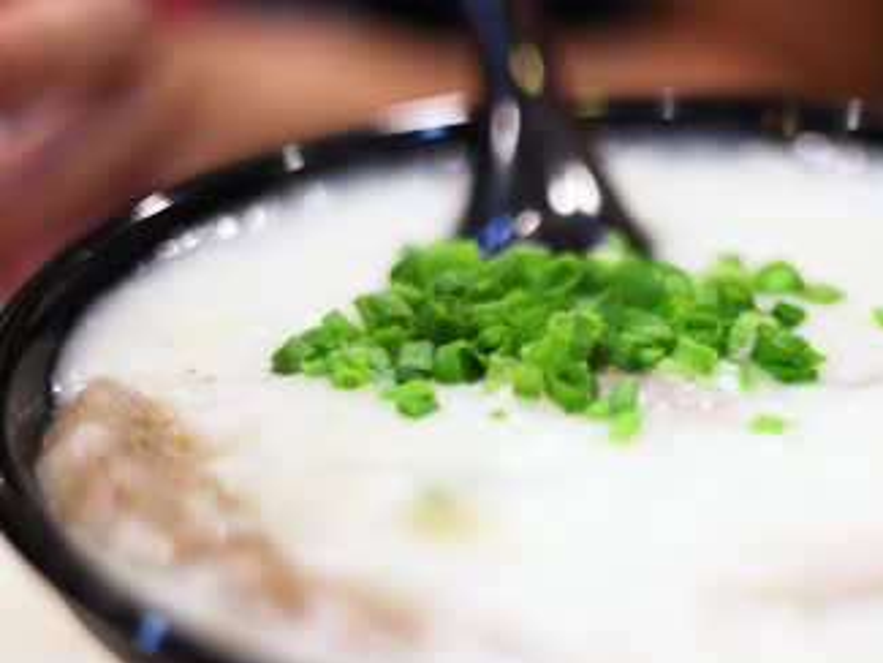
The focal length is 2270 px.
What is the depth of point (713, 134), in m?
0.36
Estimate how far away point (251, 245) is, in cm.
32.8
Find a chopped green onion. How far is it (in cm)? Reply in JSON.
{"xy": [558, 327], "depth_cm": 27.8}
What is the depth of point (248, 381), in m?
0.28
